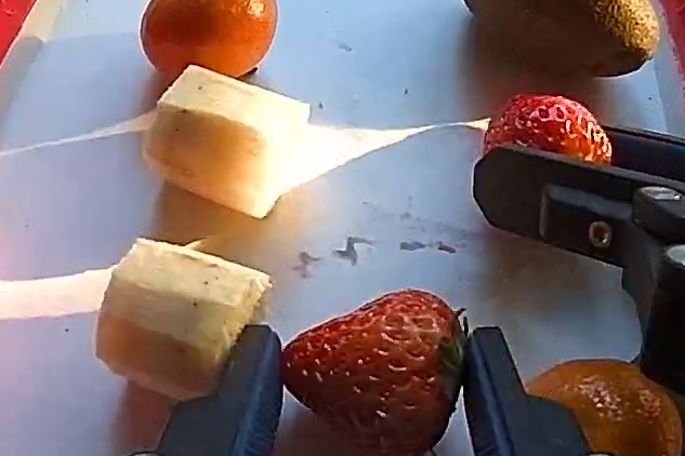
<question>If the aim is to nudge the big strawberry @ (377, 371) so it ends up nearer the small orange fruit @ (214, 15), should the gripper contact the big strawberry @ (377, 371) on its left or right side from the camera's perspective? Format: JSON</question>
<answer>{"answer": "right"}</answer>
<question>If this photo were printed on thin paper and viewed through the back against a light, would the big strawberry @ (377, 371) appear to the right or left of the small orange fruit @ (214, 15)? Format: JSON</question>
<answer>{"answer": "left"}</answer>
<question>Suppose the big strawberry @ (377, 371) and the small orange fruit @ (214, 15) traded spots. Would the big strawberry @ (377, 371) then be farther from the camera than the small orange fruit @ (214, 15)? Format: JSON</question>
<answer>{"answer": "yes"}</answer>
<question>Imagine walking toward the camera from a point far beyond both objects along its line of sight. Which would you reach first, the small orange fruit @ (214, 15) or the big strawberry @ (377, 371)? Format: JSON</question>
<answer>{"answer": "the small orange fruit"}</answer>
